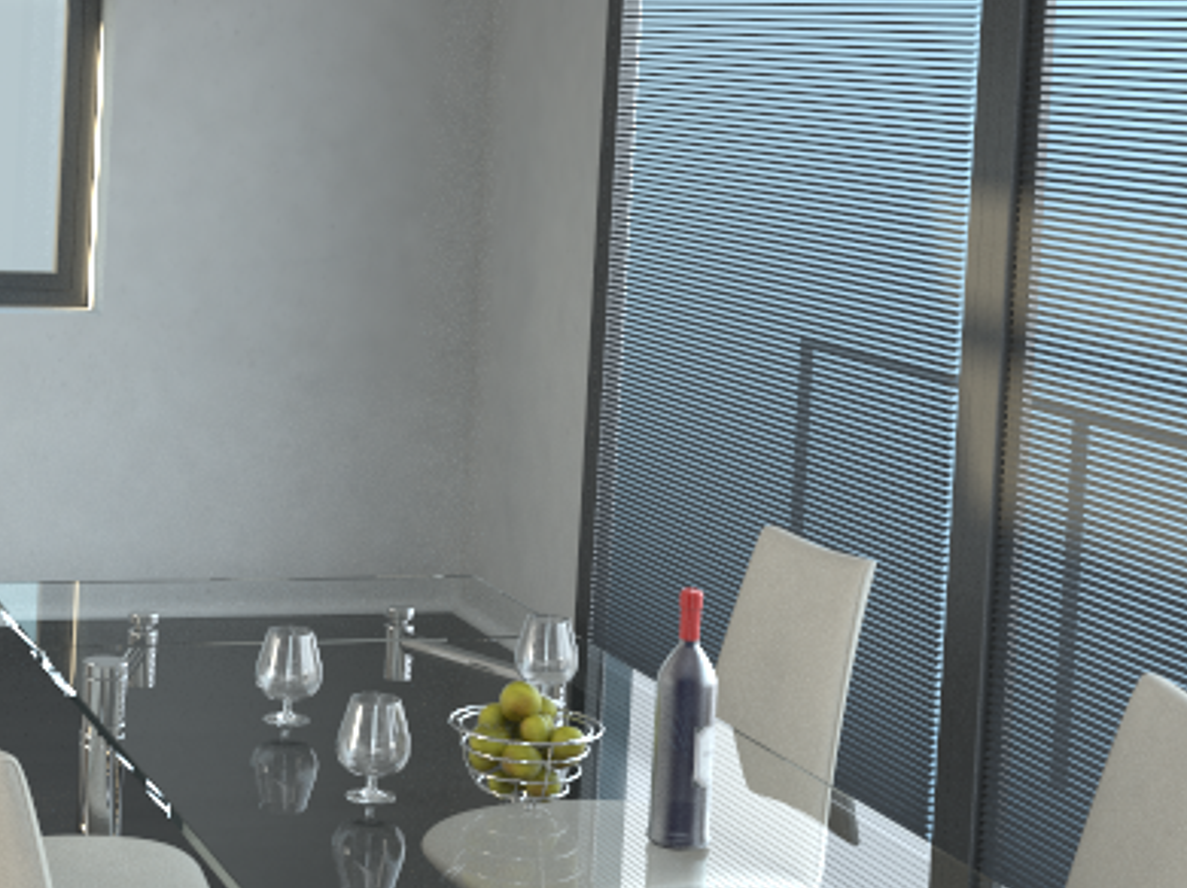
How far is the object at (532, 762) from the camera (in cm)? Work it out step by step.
Edge pixels: (449, 722), (596, 743)
Physical span ≈ 19.8 cm
Apparent span = √((596 − 449)² + (743 − 722)²) = 148 px
Focal length ≈ 2700 px
Distance from the camera = focal length × physical span / apparent span = 2700 × 19.8 / 148 = 361.2 cm
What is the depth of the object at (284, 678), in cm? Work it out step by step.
Edge pixels: (288, 625), (288, 731)
Physical span ≈ 15.5 cm
Apparent span = 731 − 625 = 106 px
Distance from the camera = focal length × physical span / apparent span = 2700 × 15.5 / 106 = 394.8 cm
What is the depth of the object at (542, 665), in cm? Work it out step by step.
Edge pixels: (559, 618), (560, 706)
Physical span ≈ 13.5 cm
Apparent span = √((560 − 559)² + (706 − 618)²) = 88 px
Distance from the camera = focal length × physical span / apparent span = 2700 × 13.5 / 88 = 414.2 cm
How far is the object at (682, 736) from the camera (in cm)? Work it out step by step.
Edge pixels: (693, 586), (675, 849)
Physical span ≈ 33.6 cm
Apparent span = √((693 − 675)² + (849 − 586)²) = 264 px
Distance from the camera = focal length × physical span / apparent span = 2700 × 33.6 / 264 = 343.6 cm
